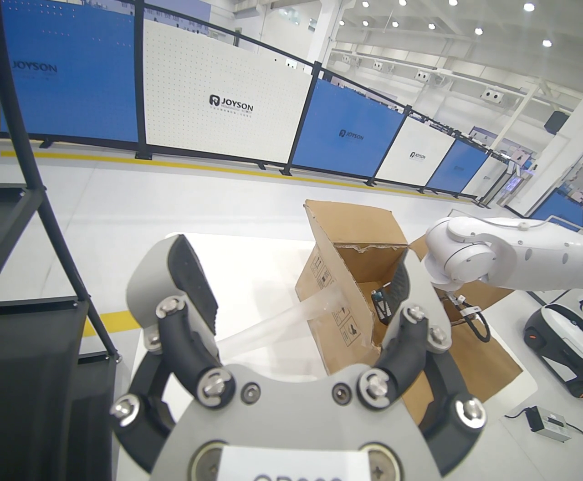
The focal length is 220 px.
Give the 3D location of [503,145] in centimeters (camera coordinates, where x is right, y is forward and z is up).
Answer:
(518.5, 507.8, 239.7)

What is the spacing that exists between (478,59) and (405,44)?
73.56 inches

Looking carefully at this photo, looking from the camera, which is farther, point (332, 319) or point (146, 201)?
point (146, 201)

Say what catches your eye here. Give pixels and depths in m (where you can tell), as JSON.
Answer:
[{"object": "black rack", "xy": [62, 249], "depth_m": 0.458}, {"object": "box", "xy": [346, 290]}]

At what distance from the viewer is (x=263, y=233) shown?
170.8cm

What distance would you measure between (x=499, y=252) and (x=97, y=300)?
1.402 metres

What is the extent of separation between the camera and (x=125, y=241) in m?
1.246

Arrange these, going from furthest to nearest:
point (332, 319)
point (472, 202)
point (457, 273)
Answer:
point (472, 202) → point (332, 319) → point (457, 273)

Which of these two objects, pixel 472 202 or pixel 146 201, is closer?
pixel 146 201

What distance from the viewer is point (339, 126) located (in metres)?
2.568

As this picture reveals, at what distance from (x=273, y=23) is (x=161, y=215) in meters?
3.031

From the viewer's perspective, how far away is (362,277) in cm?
64.6

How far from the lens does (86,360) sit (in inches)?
28.38

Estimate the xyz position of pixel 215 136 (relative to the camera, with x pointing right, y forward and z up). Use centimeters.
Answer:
(-80.7, 214.5, 104.9)

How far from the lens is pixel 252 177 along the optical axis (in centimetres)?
236.8

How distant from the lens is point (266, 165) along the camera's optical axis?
2.613m

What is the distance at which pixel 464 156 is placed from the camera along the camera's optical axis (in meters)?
3.673

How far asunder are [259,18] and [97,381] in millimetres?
3621
